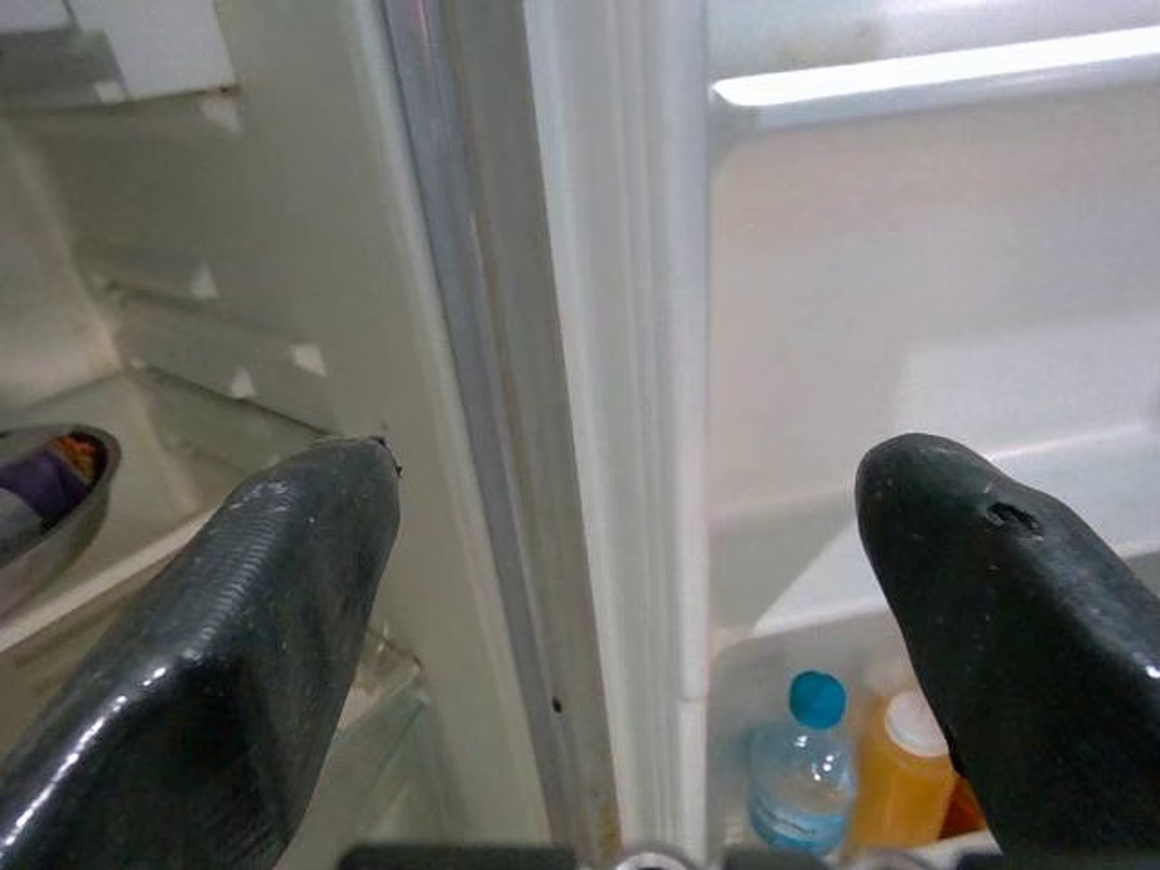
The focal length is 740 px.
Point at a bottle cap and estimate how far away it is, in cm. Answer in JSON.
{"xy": [816, 693], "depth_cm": 41.1}
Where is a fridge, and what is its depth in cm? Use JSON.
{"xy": [635, 263], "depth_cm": 22.0}
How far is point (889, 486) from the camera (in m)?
0.092
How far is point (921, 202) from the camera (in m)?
0.289
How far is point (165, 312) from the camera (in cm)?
45.4
